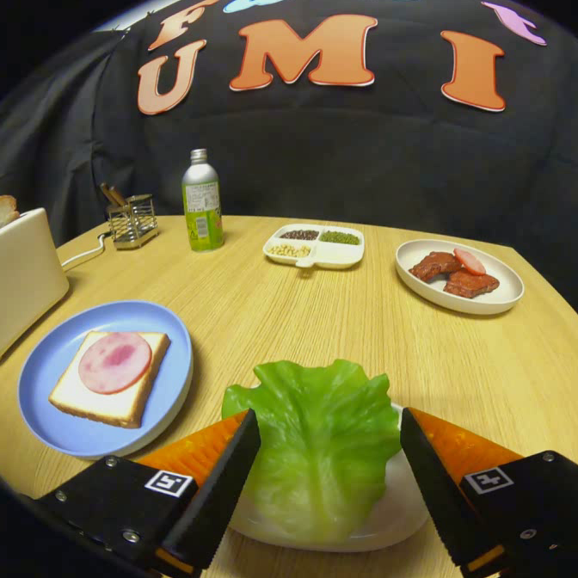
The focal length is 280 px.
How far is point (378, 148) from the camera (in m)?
0.528
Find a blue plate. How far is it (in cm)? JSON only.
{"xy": [149, 319], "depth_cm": 24.6}
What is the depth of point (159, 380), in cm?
19.7
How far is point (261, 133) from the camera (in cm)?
54.8
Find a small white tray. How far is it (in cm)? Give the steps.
Position in the image: (328, 255)
Edges: (264, 244), (364, 247)
Size in pixels = sqrt((364 - 264)^2 + (247 - 244)^2) = 100 px
Actual size ≈ 16.0 cm
Distance = focal length * actual size / size in pixels = 280 * 16.0 / 100 = 44.8 cm
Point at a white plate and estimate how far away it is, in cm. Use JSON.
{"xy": [505, 293], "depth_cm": 34.9}
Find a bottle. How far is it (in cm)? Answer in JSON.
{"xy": [199, 180], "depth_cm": 36.1}
